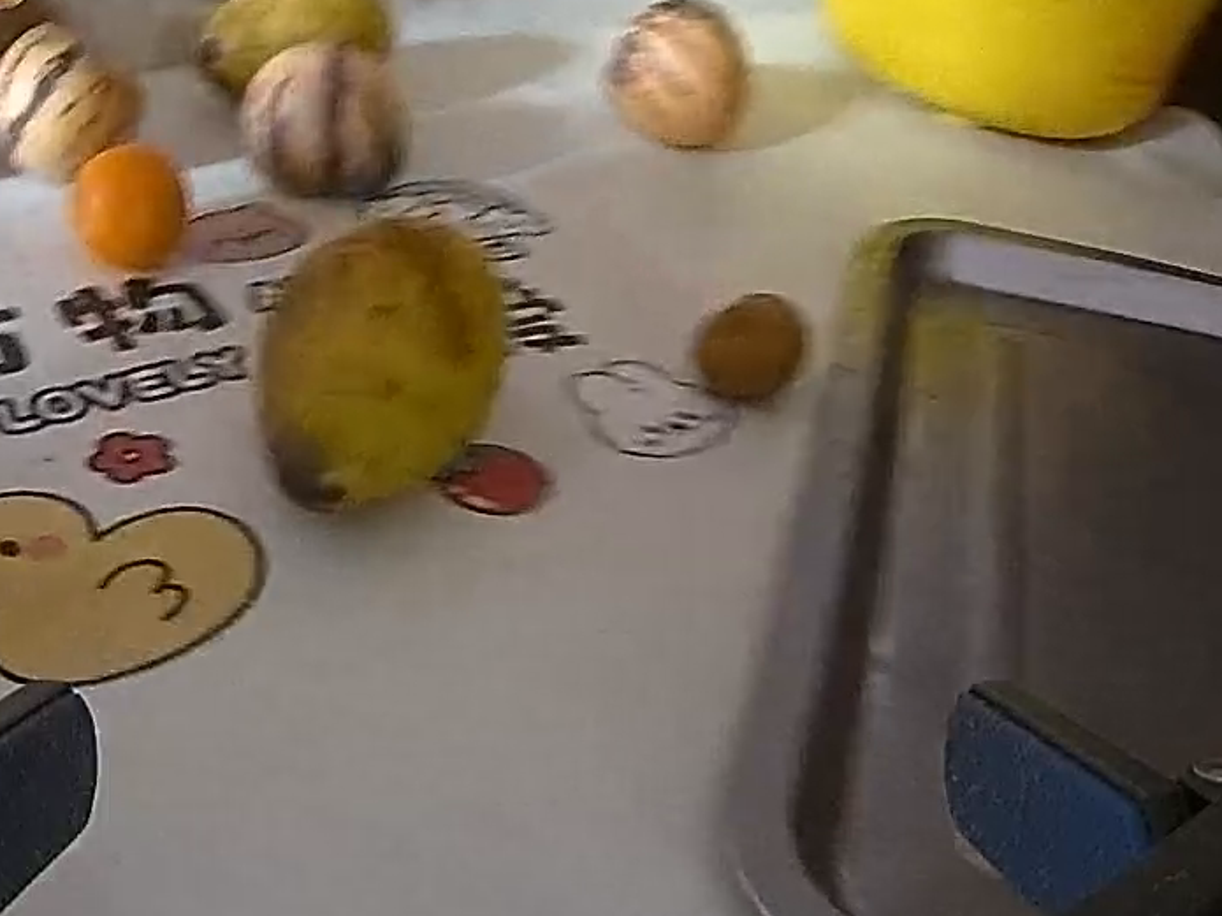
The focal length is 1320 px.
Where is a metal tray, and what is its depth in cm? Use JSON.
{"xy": [1170, 533], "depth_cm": 30.3}
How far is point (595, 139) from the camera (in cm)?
47.5
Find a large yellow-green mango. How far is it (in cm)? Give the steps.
Location: (378, 357)
Opposite edges: (383, 215), (383, 505)
Size in the image = 505 - 215 = 290 px
True size ≈ 6.0 cm
Distance from the camera = focal length × true size / size in the image = 1320 × 6.0 / 290 = 27.3 cm
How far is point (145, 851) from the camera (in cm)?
19.5
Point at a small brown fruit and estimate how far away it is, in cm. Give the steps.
Location: (751, 345)
Opposite edges: (739, 405), (758, 294)
Size in the image = √((758 - 739)² + (405 - 294)²) = 113 px
True size ≈ 2.9 cm
Distance from the camera = focal length × true size / size in the image = 1320 × 2.9 / 113 = 33.9 cm
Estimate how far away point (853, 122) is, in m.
0.529
